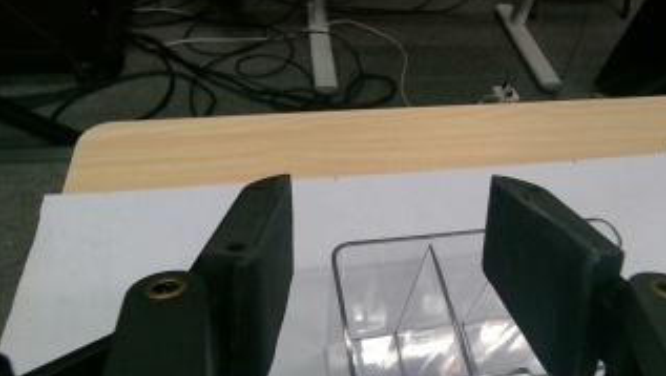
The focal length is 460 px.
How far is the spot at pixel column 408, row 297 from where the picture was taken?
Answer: I'd estimate 22.5 cm.
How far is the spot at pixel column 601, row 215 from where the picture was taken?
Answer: I'd estimate 32.9 cm.
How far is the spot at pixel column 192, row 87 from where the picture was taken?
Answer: I'd estimate 133.7 cm.
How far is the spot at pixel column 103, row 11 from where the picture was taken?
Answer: I'd estimate 136.5 cm.
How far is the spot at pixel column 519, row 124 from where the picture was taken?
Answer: I'd estimate 42.0 cm.
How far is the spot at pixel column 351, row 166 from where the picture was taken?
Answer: I'd estimate 37.5 cm.
